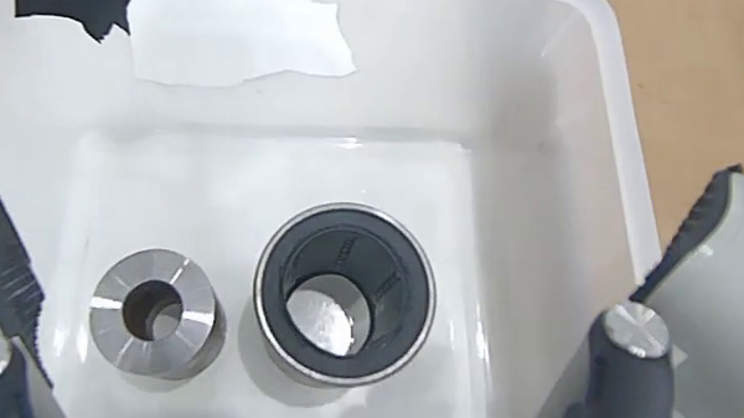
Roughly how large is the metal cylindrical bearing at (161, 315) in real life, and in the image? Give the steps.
Actual span ≈ 4.1 cm
Endpoints: (89, 315), (223, 315)
Span in pixels = 223 - 89 = 134 px
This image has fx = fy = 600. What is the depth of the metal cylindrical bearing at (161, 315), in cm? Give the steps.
Distance from the camera = focal length * actual span / span in pixels = 600 * 4.1 / 134 = 18.4 cm
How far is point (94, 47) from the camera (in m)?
0.204
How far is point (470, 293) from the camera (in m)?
0.242
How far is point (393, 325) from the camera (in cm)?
16.9
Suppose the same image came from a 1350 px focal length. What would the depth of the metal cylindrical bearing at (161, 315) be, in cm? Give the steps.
Distance from the camera = focal length * actual span / span in pixels = 1350 * 4.1 / 134 = 41.3 cm
